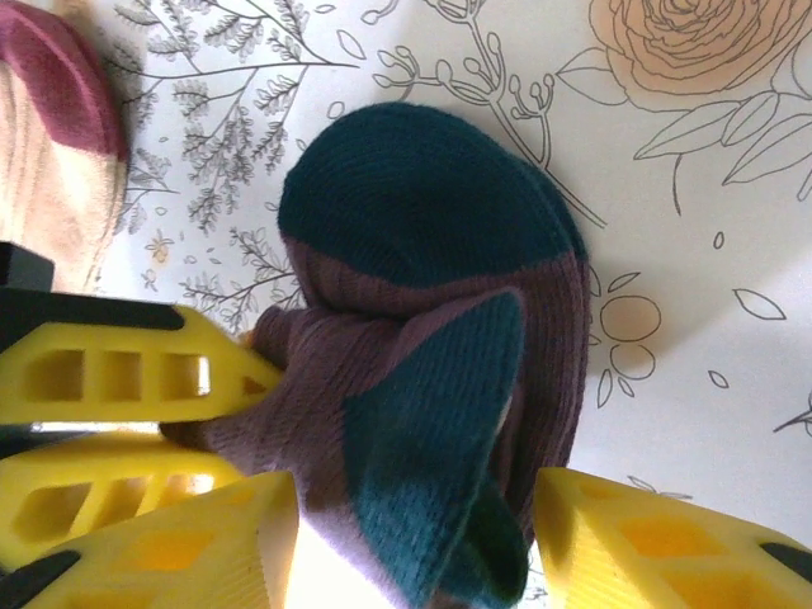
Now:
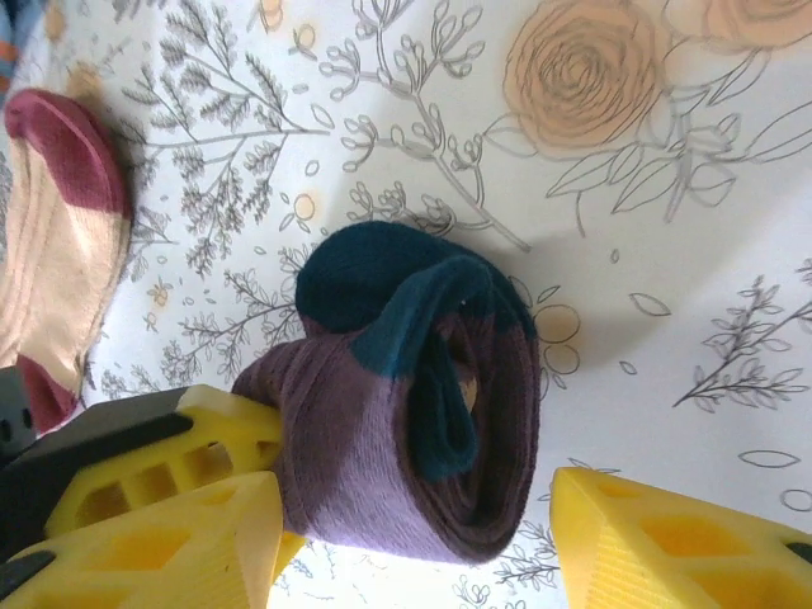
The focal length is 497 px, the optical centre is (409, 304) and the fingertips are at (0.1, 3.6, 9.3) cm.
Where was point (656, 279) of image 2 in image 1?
[772, 273]
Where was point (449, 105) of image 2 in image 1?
[515, 34]
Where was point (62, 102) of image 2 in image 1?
[45, 19]
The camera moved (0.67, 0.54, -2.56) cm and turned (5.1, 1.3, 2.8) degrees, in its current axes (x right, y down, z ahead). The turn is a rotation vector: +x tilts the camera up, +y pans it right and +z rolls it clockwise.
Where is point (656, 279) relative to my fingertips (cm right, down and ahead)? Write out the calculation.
Match in image 1: (772, 273)
Lens distortion: small
Without the rotation = (772, 273) rotated by (-5.1, -1.3, -2.8) degrees = (753, 300)
Disparity in x = 753 - 656 = 97 px
Pixels from centre = 753 - 409 = 344 px
Depth = (focal length × move right - pixels from centre × move ahead) / disparity = (497 × 0.67 - 344 × (-2.56)) / 97 = (332.99 - (-880.64)) / 97 = 1213.63 / 97 = 12.5 cm
Right of the camera = (x - centre x) × depth / focal length = (656 - 409) × 12.5 / 497 = 6.2 cm
Down from the camera = (y - centre y) × depth / focal length = (279 - 304) × 12.5 / 497 = -0.6 cm
Offset = (right, down, depth) - fingertips = (6.2, -0.6, 12.5) - (0.1, 3.6, 9.3) = (6.1, -4.2, 3.2) cm
Is that point where the fingertips would close? no
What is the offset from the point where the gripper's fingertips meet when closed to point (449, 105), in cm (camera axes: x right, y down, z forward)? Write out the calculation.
Match in image 1: (515, 34)
Lens distortion: small
Without the rotation = (515, 34) rotated by (-5.1, -1.3, -2.8) degrees = (487, 85)
Disparity in x = 487 - 449 = 38 px
Pixels from centre = 487 - 409 = 78 px
Depth = (focal length × move right - pixels from centre × move ahead) / disparity = (497 × 0.67 - 78 × (-2.56)) / 38 = (332.99 - (-199.68)) / 38 = 532.67 / 38 = 14.0 cm
Right of the camera = (x - centre x) × depth / focal length = (449 - 409) × 14.0 / 497 = 1.1 cm
Down from the camera = (y - centre y) × depth / focal length = (105 - 304) × 14.0 / 497 = -5.6 cm
Offset = (right, down, depth) - fingertips = (1.1, -5.6, 14.0) - (0.1, 3.6, 9.3) = (1.0, -9.2, 4.7) cm
Is that point where the fingertips would close? no
